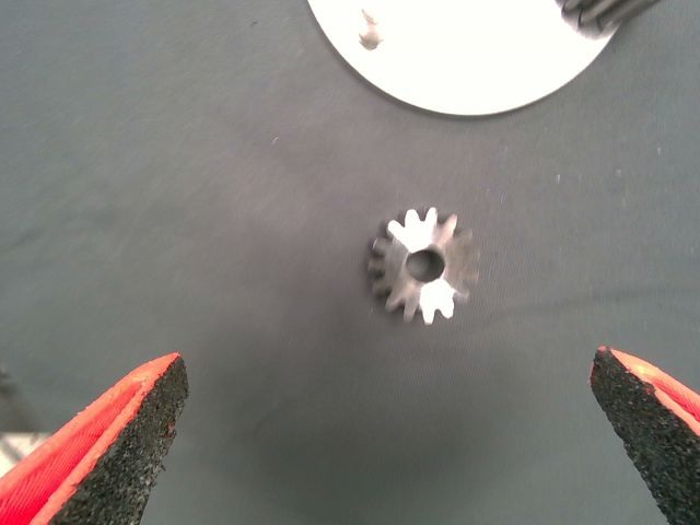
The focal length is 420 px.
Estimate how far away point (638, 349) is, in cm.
19.3
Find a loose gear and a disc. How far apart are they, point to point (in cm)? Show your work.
Loose gear: at (423, 267), depth ≈ 16.4 cm
Disc: at (459, 56), depth ≈ 16.6 cm
Difference in the image plane ≈ 8.5 cm
Depth difference = 16.6 − 16.4 = 0.2 cm
Straight-line distance = √(difference in the image plane² + depth difference²) = √(8.5² + 0.2²) = 8.5 cm
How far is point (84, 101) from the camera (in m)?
0.171
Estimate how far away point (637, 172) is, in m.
0.181
